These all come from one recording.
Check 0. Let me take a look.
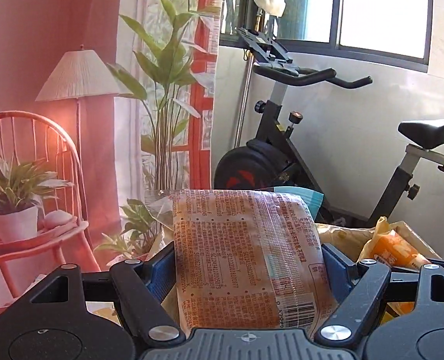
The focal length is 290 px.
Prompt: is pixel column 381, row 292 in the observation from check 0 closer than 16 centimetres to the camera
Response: yes

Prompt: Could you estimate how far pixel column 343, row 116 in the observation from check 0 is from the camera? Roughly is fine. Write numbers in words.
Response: one hundred twenty-one centimetres

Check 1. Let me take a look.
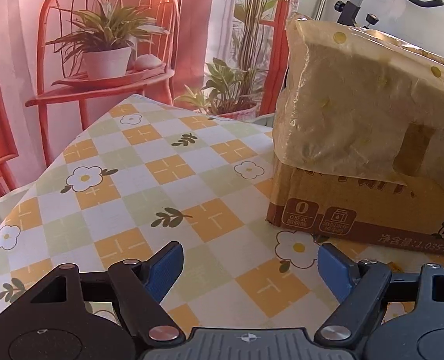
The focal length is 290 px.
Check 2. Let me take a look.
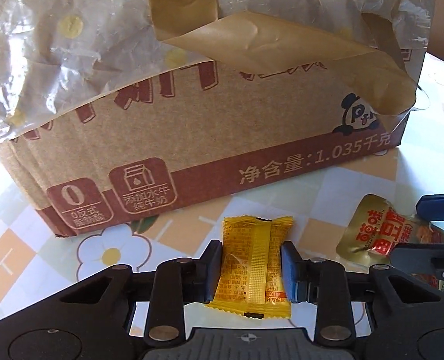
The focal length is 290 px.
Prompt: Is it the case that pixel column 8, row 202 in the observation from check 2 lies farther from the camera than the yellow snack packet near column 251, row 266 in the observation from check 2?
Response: yes

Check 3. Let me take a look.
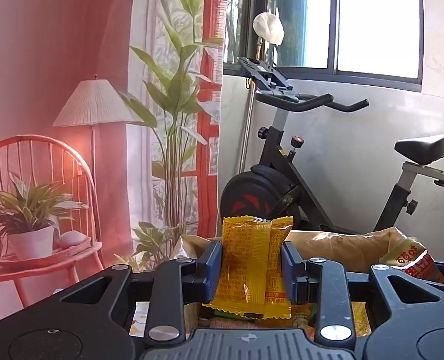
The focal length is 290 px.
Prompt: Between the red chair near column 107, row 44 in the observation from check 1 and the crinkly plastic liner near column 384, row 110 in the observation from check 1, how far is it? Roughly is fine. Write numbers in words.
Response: seventy-two centimetres

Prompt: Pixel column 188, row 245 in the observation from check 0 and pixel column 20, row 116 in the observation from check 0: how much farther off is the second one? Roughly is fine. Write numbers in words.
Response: forty-three centimetres

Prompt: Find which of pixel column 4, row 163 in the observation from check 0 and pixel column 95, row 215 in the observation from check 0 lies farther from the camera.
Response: pixel column 95, row 215 in the observation from check 0

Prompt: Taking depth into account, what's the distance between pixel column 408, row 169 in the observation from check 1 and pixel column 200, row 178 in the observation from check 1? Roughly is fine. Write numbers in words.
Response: twenty-six centimetres

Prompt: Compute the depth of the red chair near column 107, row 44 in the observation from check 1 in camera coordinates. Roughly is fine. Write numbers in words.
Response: sixty-nine centimetres

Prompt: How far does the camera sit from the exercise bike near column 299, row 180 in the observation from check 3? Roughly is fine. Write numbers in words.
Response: one hundred sixteen centimetres

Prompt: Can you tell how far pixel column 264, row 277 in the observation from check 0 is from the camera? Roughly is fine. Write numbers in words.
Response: twelve centimetres

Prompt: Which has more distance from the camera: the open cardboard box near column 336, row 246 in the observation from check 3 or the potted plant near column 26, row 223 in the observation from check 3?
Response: the potted plant

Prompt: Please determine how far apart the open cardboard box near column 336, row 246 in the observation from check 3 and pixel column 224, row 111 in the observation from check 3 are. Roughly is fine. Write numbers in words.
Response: one hundred twenty-four centimetres

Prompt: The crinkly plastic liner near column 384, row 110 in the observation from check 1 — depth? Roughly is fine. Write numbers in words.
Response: twenty-two centimetres

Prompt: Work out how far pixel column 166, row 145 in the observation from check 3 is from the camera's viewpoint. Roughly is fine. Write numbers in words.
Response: ninety-three centimetres

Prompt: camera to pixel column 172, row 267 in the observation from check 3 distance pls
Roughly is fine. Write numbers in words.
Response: ten centimetres

